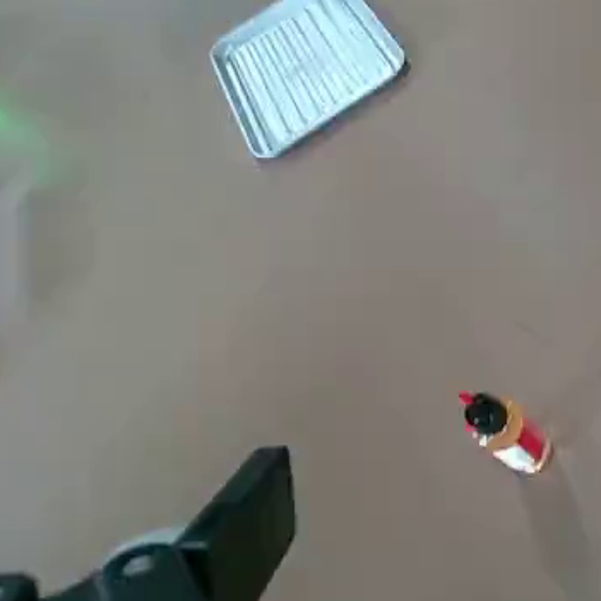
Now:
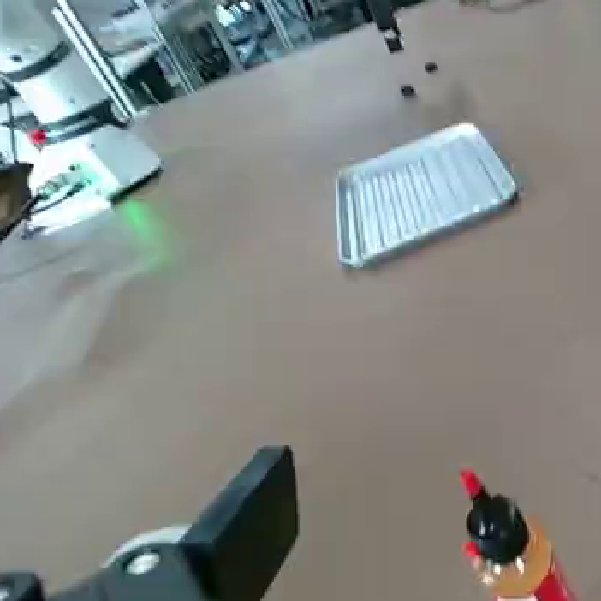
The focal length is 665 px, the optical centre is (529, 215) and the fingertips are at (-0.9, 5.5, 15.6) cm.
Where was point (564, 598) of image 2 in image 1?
[534, 436]
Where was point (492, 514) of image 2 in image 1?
[482, 411]
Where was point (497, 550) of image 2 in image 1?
[489, 427]
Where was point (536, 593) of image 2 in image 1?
[517, 441]
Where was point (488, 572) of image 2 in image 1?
[484, 440]
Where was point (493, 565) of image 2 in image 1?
[487, 436]
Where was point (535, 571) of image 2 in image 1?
[514, 429]
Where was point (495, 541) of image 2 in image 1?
[487, 425]
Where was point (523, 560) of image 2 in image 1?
[506, 426]
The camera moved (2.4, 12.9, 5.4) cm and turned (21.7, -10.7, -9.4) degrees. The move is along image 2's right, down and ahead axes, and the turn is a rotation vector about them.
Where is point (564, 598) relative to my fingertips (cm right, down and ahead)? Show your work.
Match in image 1: (534, 436)
Lens distortion: small
Corrected for the turn = (534, 436) rotated by (-21.7, 10.7, 9.4) degrees = (607, 790)
Parallax in y = 790 - 598 = 192 px
Pixels from centre = 790 - 215 = 575 px
Depth = (focal length * move down - pixels from centre * move ahead) / parallax = (665 * 12.9 - 575 * 5.4) / 192 = (8578.5 - 3105) / 192 = 5473.5 / 192 = 28.5 cm
Right of the camera ≈ 1.5 cm
Down from the camera ≈ 16.6 cm
From the fingertips = (right, down, depth) - fingertips = (1.5, 16.6, 28.5) - (-0.9, 5.5, 15.6) = (2.4, 11.1, 12.9) cm
Would closing now pinch that exact spot? no
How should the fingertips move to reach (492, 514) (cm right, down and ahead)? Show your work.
Match in image 1: (482, 411)
Lens distortion: small
Corrected for the turn = (482, 411) rotated by (-21.7, 10.7, 9.4) degrees = (549, 733)
Parallax in y = 733 - 514 = 219 px
Pixels from centre = 733 - 215 = 518 px
Depth = (focal length * move down - pixels from centre * move ahead) / parallax = (665 * 12.9 - 518 * 5.4) / 219 = (8578.5 - 2797.2) / 219 = 5781.3 / 219 = 26.4 cm
Right of the camera = (x - centre x) * depth / focal length = (492 - 529) * 26.4 / 665 = -1.5 cm
Down from the camera = (y - centre y) * depth / focal length = (514 - 215) * 26.4 / 665 = 11.9 cm
From the fingertips = (right, down, depth) - fingertips = (-1.5, 11.9, 26.4) - (-0.9, 5.5, 15.6) = (-0.6, 6.4, 10.8) cm
Would closing now pinch that exact spot? no
